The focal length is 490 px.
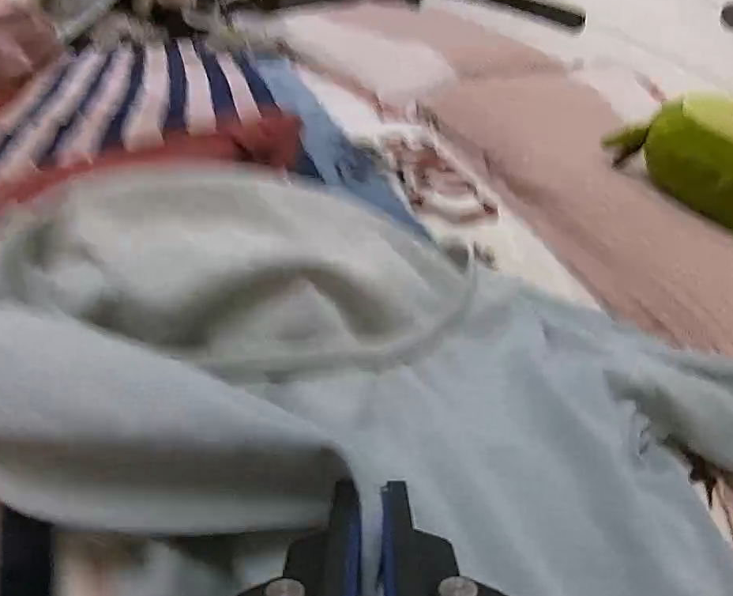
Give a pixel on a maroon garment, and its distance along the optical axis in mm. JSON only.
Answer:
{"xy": [253, 141], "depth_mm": 241}

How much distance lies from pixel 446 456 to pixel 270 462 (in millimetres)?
96

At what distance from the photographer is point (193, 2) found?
59.56 inches

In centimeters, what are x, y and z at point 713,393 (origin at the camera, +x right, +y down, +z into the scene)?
(21.6, 5.1, 24.0)

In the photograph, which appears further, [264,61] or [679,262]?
[264,61]

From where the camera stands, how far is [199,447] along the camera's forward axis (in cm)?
12.2

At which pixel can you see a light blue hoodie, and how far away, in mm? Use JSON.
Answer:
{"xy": [451, 430], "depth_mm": 209}

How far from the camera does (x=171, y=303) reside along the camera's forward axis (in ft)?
0.562

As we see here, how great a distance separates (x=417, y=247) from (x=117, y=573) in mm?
217

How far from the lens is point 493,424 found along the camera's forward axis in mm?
222

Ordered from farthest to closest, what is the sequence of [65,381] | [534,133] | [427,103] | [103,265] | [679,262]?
[427,103]
[534,133]
[679,262]
[103,265]
[65,381]

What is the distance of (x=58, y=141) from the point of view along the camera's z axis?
457 millimetres

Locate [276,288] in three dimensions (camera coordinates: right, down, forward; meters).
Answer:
(-0.036, -0.004, 0.192)

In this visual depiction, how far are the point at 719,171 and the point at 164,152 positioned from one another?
477 millimetres

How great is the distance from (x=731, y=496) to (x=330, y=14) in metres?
1.193

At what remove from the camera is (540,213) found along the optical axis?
18.49 inches

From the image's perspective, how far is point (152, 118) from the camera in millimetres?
546

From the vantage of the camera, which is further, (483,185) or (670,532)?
(483,185)

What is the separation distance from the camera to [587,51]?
2.642ft
